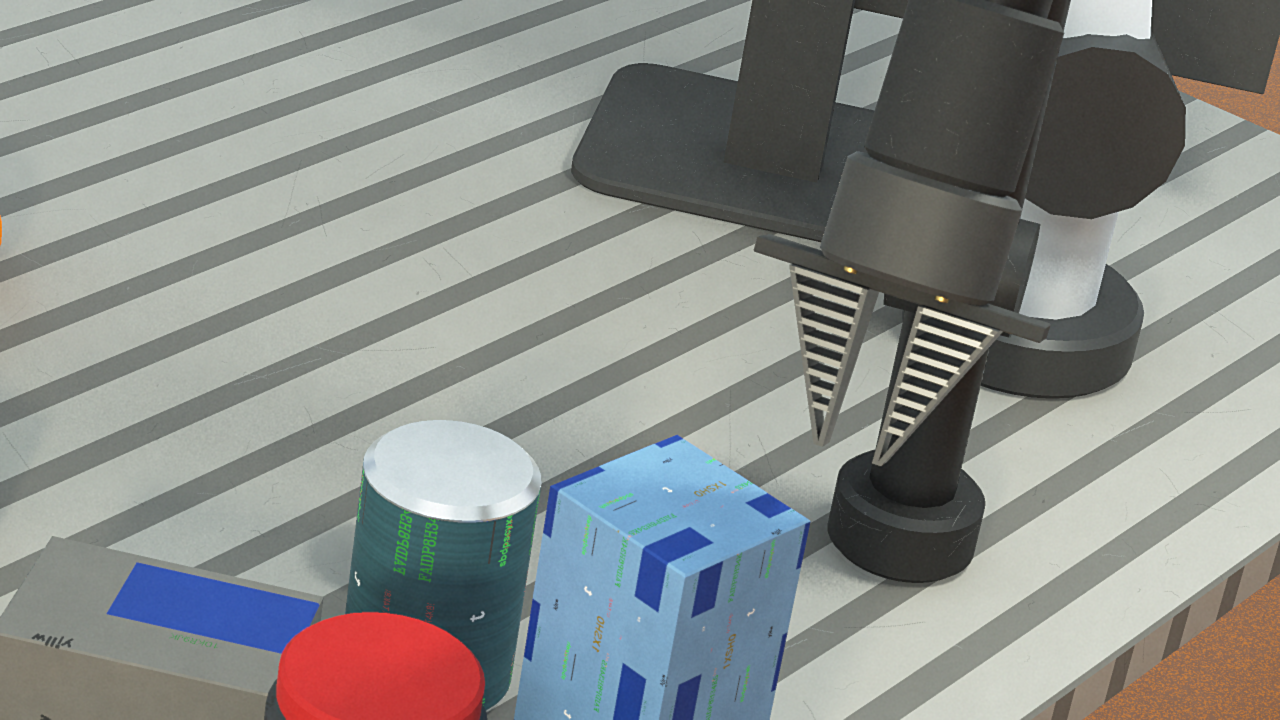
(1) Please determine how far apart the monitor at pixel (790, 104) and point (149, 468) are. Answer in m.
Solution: About 0.49 m
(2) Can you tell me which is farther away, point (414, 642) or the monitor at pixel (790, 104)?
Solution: The monitor at pixel (790, 104)
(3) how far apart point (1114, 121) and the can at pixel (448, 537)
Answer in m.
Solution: About 0.47 m
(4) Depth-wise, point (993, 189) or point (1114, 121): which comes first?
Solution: Point (993, 189)
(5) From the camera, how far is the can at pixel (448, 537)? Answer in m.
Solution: About 1.28 m
